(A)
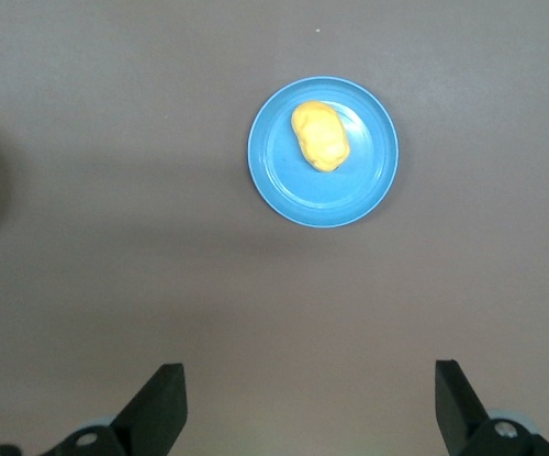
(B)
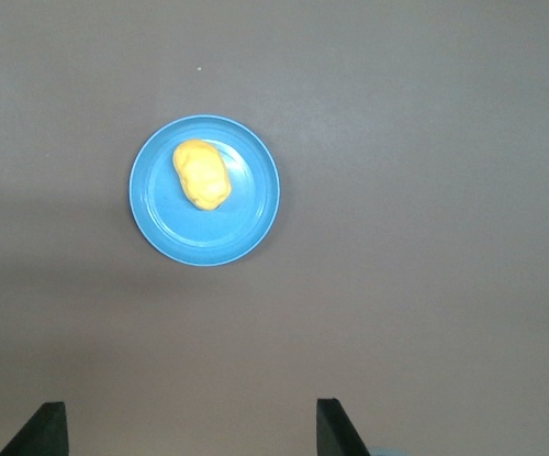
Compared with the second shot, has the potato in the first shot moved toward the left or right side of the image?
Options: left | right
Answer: right
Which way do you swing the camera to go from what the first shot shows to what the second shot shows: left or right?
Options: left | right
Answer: right
